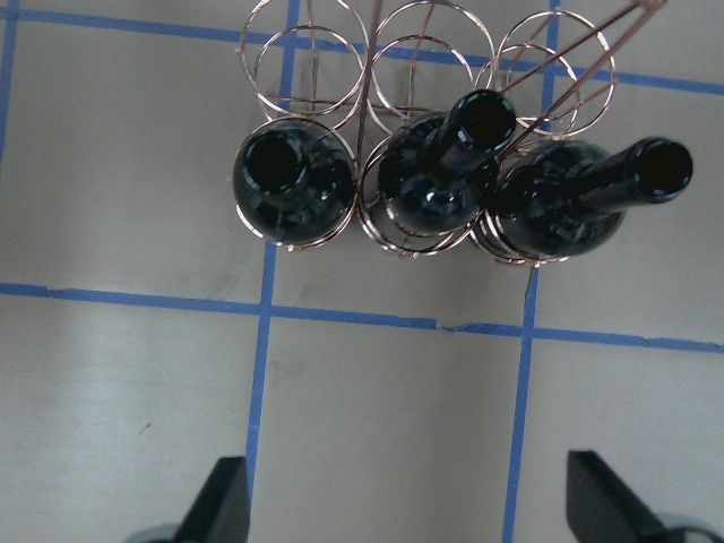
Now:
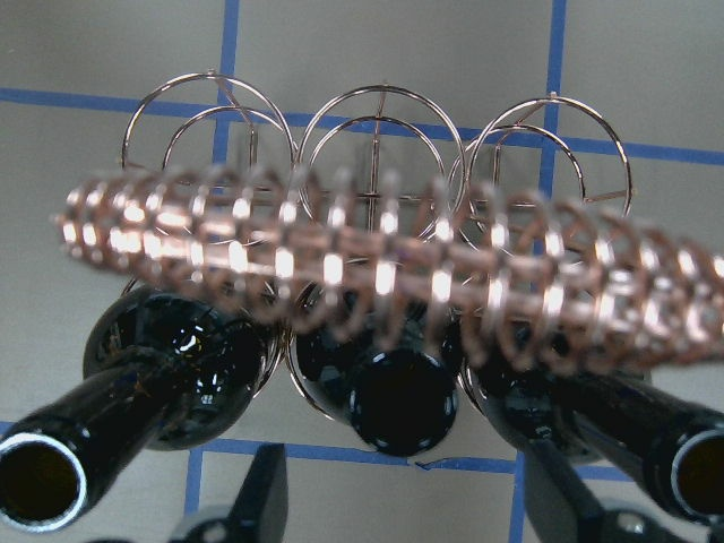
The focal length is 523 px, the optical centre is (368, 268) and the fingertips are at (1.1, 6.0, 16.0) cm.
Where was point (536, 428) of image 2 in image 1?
[551, 225]
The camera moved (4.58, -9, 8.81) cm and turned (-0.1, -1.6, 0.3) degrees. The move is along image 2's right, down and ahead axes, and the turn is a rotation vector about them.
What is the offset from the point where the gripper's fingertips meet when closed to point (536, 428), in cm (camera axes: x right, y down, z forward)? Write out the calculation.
Same point in image 1: (551, 225)
Lens distortion: small
Without the rotation = (551, 225) rotated by (0.1, 1.6, -0.3) degrees = (567, 223)
Shift in y = 223 - 428 = -205 px
Pixels from centre = 223 - 268 = -45 px
Depth = (focal length · move down - pixels from centre · move ahead) / shift = (523 · (-9) - (-45) · 8.81) / (-205) = (-4707 - (-396.45)) / (-205) = -4310.55 / (-205) = 21.0 cm
Right of the camera = (x - centre x) · depth / focal length = (536 - 368) · 21.0 / 523 = 6.7 cm
Down from the camera = (y - centre y) · depth / focal length = (428 - 268) · 21.0 / 523 = 6.4 cm
Offset = (right, down, depth) - fingertips = (6.7, 6.4, 21.0) - (1.1, 6.0, 16.0) = (5.6, 0.4, 5.0) cm
Between the fingers? no
